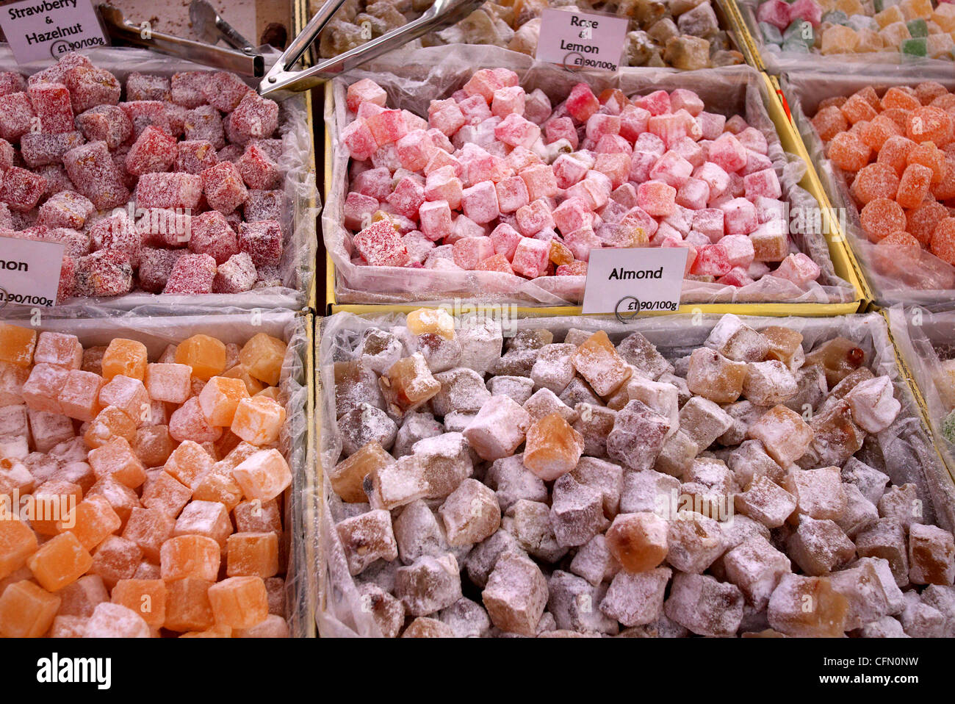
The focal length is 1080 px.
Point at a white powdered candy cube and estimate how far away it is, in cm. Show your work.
Position in the image: (516, 594)
Edges: (513, 553), (519, 633)
Span in the image = √((519 - 513)² + (633 - 553)²) = 80 px
True span ≈ 4.5 cm
Distance from the camera = focal length · true span / span in the image = 1080 · 4.5 / 80 = 60.8 cm
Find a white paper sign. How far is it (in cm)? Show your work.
Position in the image: (634, 280)
Edges: (583, 289), (683, 271)
Span in the image = √((683 - 583)² + (289 - 271)²) = 102 px
True span ≈ 6.9 cm
Distance from the camera = focal length · true span / span in the image = 1080 · 6.9 / 102 = 73.1 cm
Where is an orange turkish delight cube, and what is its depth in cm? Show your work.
Position in the image: (59, 561)
Edges: (34, 576), (85, 548)
Span in the image = √((85 - 34)² + (576 - 548)²) = 58 px
True span ≈ 3.1 cm
Distance from the camera = focal length · true span / span in the image = 1080 · 3.1 / 58 = 57.7 cm
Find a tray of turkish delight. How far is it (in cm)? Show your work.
Position in the image: (563, 184)
Edges: (330, 169), (815, 200)
Span in the image = √((815 - 330)² + (200 - 169)²) = 486 px
True span ≈ 38.0 cm
Distance from the camera = focal length · true span / span in the image = 1080 · 38.0 / 486 = 84.4 cm
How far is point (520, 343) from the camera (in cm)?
73.5
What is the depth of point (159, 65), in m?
0.890
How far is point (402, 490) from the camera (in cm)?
62.7
